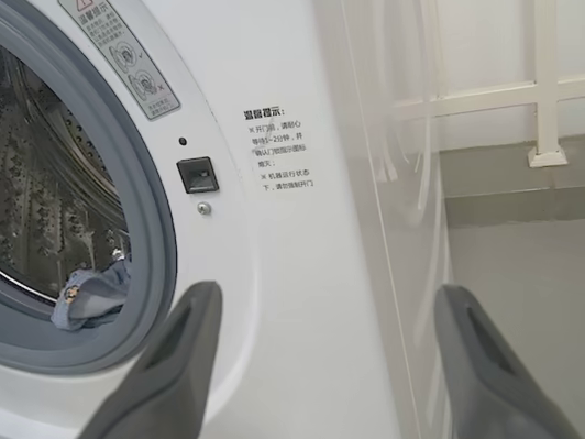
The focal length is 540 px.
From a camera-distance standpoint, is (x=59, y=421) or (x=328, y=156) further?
(x=59, y=421)

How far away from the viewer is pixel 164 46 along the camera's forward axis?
28.2cm

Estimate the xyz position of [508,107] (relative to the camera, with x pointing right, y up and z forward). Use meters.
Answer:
(0.418, 0.215, 1.021)

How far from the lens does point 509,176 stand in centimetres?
100.0

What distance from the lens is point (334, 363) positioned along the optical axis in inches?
13.19

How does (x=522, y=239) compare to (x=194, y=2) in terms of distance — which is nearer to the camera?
(x=194, y=2)

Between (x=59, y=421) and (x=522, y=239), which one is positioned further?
(x=522, y=239)

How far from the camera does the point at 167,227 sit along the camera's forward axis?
0.351 meters

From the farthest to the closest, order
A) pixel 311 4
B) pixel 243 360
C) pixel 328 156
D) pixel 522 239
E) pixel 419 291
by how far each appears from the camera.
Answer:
pixel 522 239 → pixel 419 291 → pixel 243 360 → pixel 328 156 → pixel 311 4

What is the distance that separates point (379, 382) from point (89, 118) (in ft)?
0.773

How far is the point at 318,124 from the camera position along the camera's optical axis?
26.2cm

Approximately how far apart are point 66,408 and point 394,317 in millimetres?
320

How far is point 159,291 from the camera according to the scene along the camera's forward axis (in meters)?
0.375

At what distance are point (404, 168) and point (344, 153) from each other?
0.150 metres

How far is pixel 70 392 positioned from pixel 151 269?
18.7 cm

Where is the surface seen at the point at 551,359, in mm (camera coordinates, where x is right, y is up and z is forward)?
(344, -186, 703)

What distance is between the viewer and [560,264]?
2.827 feet

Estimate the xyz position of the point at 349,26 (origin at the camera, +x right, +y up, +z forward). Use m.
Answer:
(0.029, 0.098, 0.273)

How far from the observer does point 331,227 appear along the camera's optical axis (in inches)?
11.29

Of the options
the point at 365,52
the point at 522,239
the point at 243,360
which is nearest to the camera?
the point at 365,52

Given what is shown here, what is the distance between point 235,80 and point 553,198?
2.737 ft

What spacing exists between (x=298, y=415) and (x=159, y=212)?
165 millimetres

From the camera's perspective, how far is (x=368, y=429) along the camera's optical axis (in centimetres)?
35.4
